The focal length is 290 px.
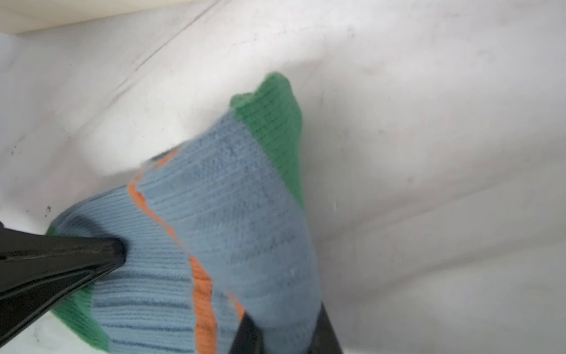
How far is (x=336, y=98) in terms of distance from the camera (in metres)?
0.103

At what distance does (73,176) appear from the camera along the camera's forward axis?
178 millimetres

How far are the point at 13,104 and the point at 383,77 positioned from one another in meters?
0.256

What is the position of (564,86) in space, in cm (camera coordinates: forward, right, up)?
(7.7, 7.8, 2.3)

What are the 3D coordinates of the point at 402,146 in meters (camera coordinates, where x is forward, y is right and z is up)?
(0.096, 0.040, 0.010)

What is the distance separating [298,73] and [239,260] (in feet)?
0.224

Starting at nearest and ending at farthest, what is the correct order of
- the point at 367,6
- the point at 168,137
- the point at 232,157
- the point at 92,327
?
1. the point at 232,157
2. the point at 367,6
3. the point at 168,137
4. the point at 92,327

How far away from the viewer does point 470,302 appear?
0.094 metres

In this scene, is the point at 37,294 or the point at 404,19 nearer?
the point at 404,19

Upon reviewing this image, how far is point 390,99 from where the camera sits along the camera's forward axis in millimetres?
95

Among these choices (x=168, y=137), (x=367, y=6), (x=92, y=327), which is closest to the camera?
(x=367, y=6)

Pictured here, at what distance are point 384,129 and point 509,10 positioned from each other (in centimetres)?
4.6

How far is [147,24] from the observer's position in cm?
13.8

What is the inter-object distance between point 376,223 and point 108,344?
162 mm

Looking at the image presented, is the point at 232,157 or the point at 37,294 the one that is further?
the point at 37,294

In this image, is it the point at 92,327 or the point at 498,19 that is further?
the point at 92,327

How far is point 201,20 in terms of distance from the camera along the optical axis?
12.4cm

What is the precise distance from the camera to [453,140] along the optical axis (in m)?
0.090

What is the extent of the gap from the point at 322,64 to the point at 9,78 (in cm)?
24.0

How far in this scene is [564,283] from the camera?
0.274 ft

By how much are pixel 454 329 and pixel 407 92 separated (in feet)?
0.243

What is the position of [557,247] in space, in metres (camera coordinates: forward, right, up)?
(0.083, 0.078, -0.018)

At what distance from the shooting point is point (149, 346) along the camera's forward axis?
15.3 cm
